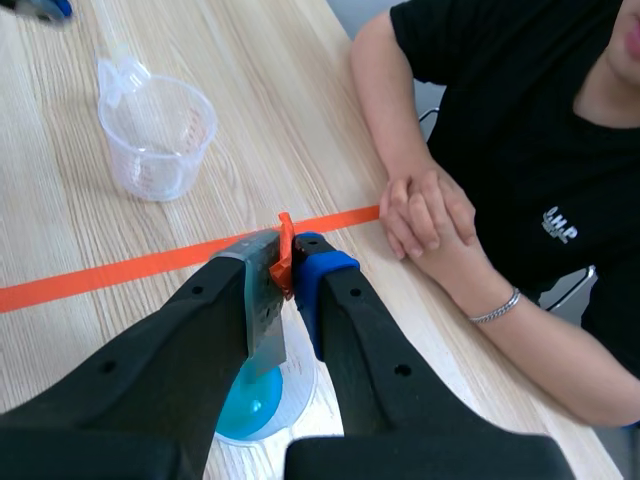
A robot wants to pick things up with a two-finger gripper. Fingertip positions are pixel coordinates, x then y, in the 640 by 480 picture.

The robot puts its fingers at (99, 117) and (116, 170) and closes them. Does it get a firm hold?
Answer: No

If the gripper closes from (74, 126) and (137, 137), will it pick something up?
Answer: Yes

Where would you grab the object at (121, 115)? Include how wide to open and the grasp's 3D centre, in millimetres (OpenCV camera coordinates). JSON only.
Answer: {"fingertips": [[69, 146], [142, 140]], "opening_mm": 56, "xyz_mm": [-183, -79, 325]}

